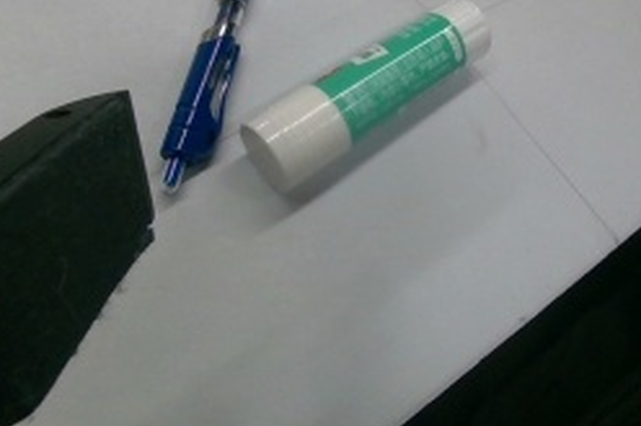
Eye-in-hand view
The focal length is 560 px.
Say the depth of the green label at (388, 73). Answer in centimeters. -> about 18.5 cm
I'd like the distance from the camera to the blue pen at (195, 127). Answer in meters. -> about 0.179 m
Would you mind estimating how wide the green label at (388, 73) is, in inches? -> about 0.9 in
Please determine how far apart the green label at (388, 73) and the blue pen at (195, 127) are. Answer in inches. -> about 2.6 in
